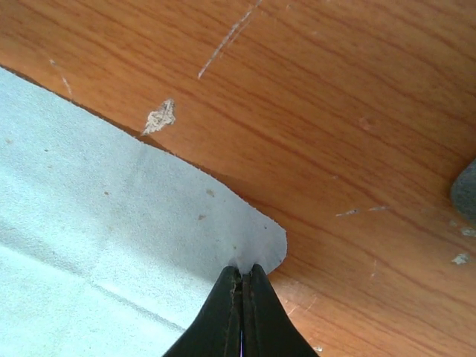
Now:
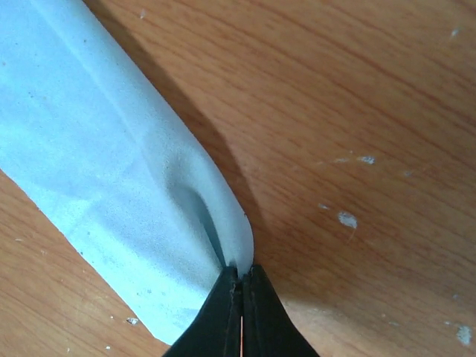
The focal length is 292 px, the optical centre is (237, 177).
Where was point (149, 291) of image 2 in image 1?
out of view
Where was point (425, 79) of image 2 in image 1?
[355, 301]
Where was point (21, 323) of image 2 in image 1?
out of view
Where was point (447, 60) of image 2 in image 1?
[369, 290]
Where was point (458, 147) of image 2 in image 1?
[380, 341]
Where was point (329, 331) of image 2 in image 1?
out of view
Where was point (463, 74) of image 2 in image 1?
[380, 298]
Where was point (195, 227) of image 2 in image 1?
out of view
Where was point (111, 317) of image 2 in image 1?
out of view
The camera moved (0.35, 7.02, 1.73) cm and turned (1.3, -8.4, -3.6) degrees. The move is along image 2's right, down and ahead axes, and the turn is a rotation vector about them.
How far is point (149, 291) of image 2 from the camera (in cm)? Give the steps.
Match in image 1: out of view, so can't triangulate
Depth by eye ≈ 10.6 cm
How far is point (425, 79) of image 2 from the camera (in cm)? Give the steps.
Match in image 1: (355, 301)
Lens distortion: small
With the camera's turn undone = (355, 301) rotated by (-1.3, 8.4, 3.6) degrees = (401, 328)
Disparity in y = 328 - 79 = 249 px
Pixels from centre = 328 - 177 = 151 px
Depth = (focal length × move down - pixels from centre × move ahead) / disparity = (292 × 7.02 - 151 × 1.73) / 249 = (2049.84 - 261.23) / 249 = 1788.61 / 249 = 7.2 cm
